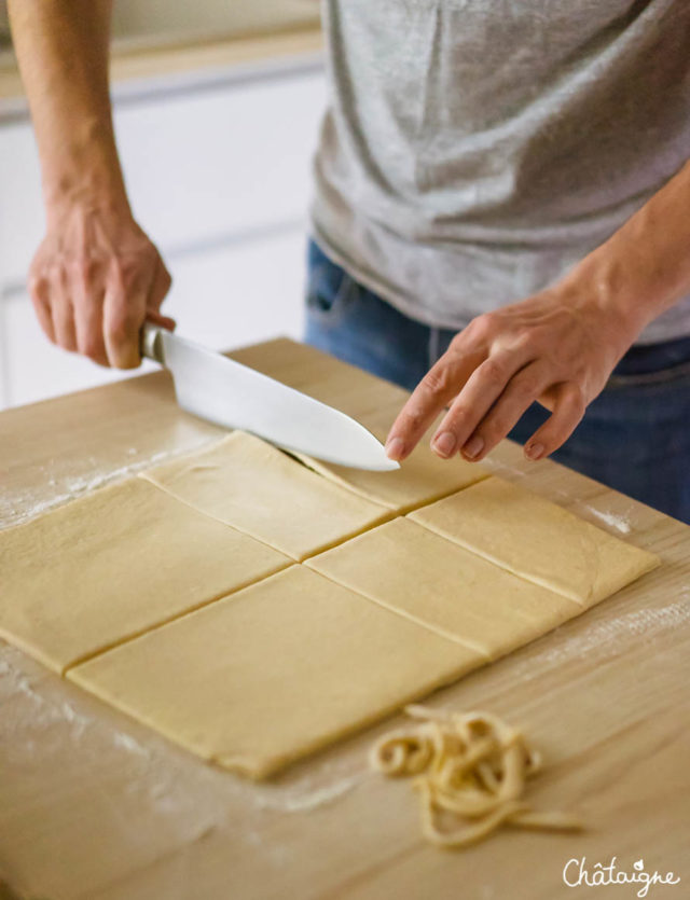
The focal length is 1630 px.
The z-distance from the camera to the cut dough square near [275, 673] is 847 millimetres.
The dough scrap strip is at a depth of 801 millimetres.
The real-world width of the dough scrap strip is close to 68 millimetres.
The chef knife has a depth from the camera of 1051 millimetres.
For the dough scrap strip versus the cut dough square near [275, 673], the larger object is the cut dough square.
